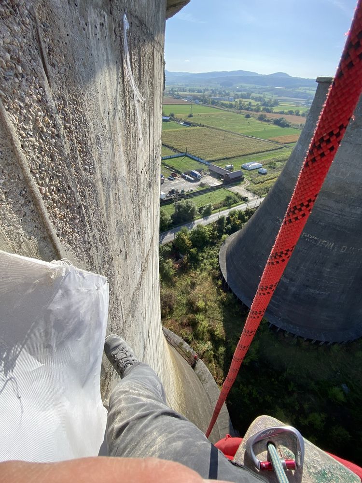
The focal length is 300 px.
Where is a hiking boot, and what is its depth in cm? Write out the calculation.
Pixel: (119, 353)
Edge pixels: (109, 335), (127, 367)
Size in pixels = sqrt((127 - 109)^2 + (367 - 335)^2) = 37 px
Physical size: about 20.0 cm
Distance from the camera = focal length * physical size / size in pixels = 300 * 20.0 / 37 = 162.2 cm
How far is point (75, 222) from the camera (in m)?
1.348
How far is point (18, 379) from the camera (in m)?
1.220
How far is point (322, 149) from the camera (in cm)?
133.9
